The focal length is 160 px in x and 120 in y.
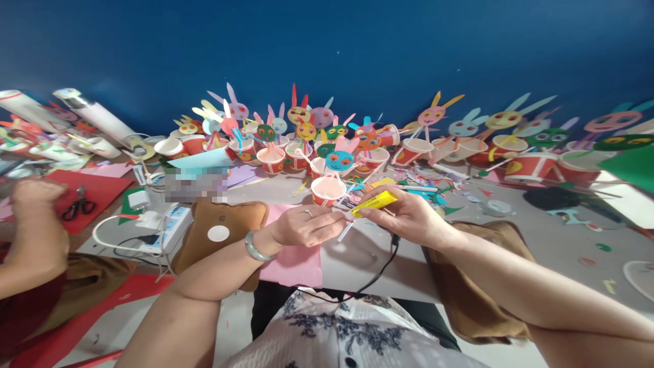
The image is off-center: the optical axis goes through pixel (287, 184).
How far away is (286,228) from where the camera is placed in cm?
23.0

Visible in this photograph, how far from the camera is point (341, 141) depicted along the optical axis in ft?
1.026

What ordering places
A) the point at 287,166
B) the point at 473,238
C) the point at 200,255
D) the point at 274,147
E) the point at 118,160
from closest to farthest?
the point at 473,238, the point at 200,255, the point at 274,147, the point at 287,166, the point at 118,160

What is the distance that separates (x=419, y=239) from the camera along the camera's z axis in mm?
192

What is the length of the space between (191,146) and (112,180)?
0.278 m

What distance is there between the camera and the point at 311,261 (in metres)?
0.317

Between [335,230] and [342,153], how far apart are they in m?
0.197

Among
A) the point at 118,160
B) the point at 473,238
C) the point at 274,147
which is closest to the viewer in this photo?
the point at 473,238

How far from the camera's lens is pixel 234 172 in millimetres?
497

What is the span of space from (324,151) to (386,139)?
0.194m

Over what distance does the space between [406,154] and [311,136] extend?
0.274 metres

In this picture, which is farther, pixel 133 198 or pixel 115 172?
pixel 115 172

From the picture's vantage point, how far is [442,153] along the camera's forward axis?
1.466 feet

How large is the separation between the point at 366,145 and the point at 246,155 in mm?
316

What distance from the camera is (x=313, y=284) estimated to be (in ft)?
0.967

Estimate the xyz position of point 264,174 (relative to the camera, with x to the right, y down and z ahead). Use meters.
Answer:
(-0.070, -0.038, 0.487)

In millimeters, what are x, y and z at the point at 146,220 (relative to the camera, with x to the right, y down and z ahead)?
(-272, 94, 313)

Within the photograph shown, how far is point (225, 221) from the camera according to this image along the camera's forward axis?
31.6 cm

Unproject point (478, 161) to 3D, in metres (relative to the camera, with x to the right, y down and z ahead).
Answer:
(0.562, -0.088, 0.481)

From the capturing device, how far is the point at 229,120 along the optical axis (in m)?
0.400

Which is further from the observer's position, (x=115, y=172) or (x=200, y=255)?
(x=115, y=172)

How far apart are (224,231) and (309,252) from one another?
17.7cm

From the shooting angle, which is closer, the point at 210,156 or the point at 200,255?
the point at 200,255
